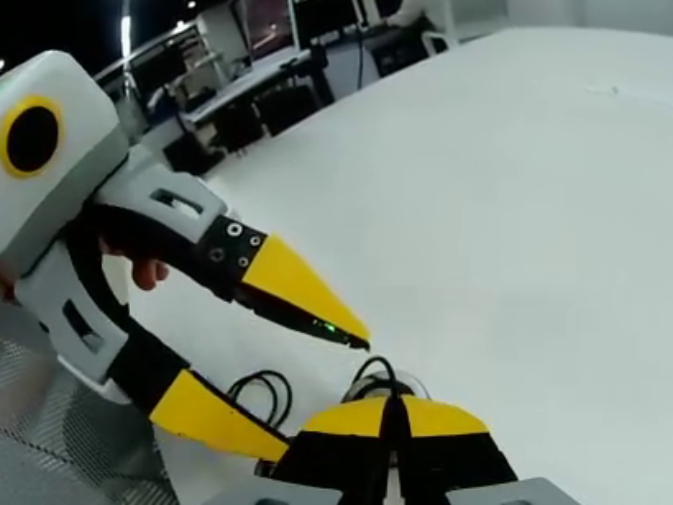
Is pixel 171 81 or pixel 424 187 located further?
pixel 171 81

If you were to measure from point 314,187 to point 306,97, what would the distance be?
2.166m

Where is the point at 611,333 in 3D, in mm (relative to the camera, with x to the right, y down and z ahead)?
(132, 44, 129)

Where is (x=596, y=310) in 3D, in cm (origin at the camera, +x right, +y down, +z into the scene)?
(13.2, 3.4, 14.1)

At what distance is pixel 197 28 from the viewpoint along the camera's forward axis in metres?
4.293

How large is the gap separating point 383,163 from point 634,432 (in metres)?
0.326

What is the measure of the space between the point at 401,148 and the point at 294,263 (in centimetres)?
29.0

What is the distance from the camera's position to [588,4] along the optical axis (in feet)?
2.140

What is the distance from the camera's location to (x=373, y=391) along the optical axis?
14.6 centimetres

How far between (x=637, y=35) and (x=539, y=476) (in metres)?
1.027

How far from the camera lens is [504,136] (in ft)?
1.020

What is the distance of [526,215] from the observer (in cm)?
21.7

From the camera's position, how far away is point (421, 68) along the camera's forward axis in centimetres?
67.4

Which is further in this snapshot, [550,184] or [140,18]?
[140,18]

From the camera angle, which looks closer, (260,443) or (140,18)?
(260,443)

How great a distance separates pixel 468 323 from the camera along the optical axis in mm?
174

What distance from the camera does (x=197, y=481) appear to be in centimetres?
15.7

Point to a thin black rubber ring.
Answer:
(378, 381)
